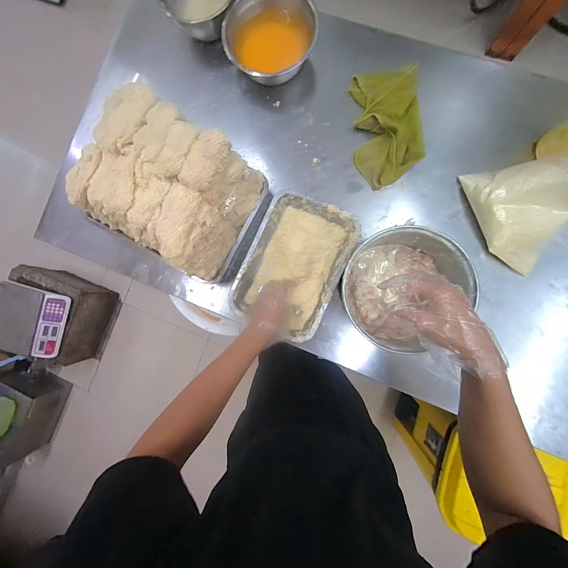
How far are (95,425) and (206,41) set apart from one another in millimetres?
2215

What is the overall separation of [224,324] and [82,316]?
3.483 feet

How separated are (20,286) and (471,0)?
278.3cm

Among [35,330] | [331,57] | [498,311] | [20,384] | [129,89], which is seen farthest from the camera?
[20,384]

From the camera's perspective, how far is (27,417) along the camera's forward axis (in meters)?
1.435

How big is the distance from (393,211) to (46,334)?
171.2 centimetres

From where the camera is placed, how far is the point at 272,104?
0.603 metres

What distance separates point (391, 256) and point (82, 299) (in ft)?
5.126

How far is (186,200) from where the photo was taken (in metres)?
0.442

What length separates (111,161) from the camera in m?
0.474

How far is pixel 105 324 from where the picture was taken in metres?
1.556

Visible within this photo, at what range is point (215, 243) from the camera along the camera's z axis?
1.654ft

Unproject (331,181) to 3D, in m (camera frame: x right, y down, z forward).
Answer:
(0.115, -0.248, 0.582)

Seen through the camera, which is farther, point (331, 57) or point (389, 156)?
point (331, 57)

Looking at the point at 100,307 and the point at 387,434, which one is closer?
the point at 387,434

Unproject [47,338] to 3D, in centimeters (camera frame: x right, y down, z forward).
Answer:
(-123.9, 28.5, 125.5)

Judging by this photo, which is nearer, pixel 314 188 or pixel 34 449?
pixel 314 188

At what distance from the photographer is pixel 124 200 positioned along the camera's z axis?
0.456 m

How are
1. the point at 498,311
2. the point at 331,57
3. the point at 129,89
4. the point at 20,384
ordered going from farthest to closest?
the point at 20,384, the point at 331,57, the point at 498,311, the point at 129,89

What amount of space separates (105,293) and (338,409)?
1.577 meters

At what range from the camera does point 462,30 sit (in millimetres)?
1424

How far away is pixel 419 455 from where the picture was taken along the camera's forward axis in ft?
3.623

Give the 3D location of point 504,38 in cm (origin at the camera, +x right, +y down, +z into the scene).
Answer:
(124.9, -139.2, 136.0)
